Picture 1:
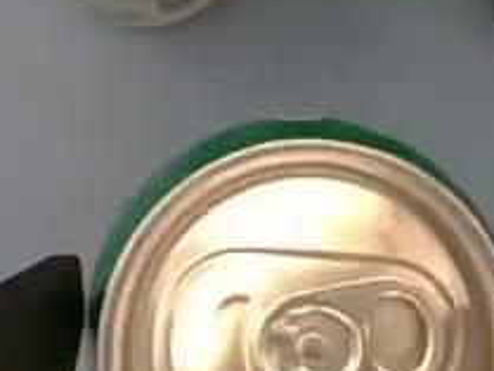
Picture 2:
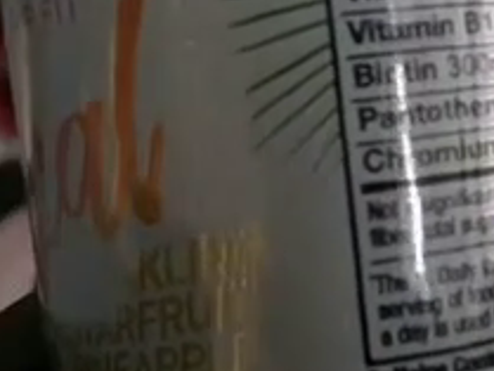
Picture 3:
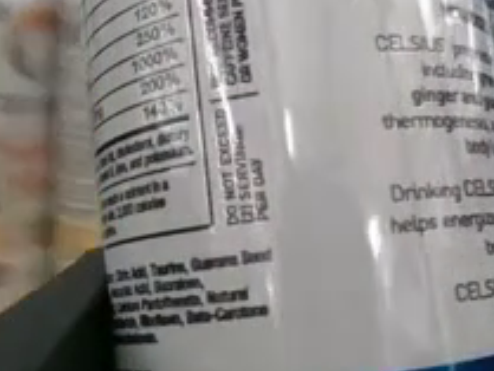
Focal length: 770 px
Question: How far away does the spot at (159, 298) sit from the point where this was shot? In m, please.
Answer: 0.081 meters

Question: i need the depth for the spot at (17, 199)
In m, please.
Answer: 0.343 meters

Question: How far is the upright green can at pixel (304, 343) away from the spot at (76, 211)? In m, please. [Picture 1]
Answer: 0.140 meters

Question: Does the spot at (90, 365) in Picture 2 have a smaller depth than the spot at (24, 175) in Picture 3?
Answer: Yes

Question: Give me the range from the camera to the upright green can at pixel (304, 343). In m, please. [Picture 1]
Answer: 0.096 meters

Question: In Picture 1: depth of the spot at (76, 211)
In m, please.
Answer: 0.223 meters

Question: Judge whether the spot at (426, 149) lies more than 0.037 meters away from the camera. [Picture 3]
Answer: Yes

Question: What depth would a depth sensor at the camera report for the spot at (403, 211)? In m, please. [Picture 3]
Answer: 0.077 meters

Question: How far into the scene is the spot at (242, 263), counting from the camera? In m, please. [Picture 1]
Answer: 0.096 meters

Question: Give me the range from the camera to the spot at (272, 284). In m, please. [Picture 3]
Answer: 0.076 meters

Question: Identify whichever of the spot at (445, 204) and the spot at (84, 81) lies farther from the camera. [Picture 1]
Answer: The spot at (84, 81)

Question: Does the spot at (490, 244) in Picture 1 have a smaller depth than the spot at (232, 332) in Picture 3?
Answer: No

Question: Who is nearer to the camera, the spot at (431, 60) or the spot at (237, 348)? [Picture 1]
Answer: The spot at (237, 348)

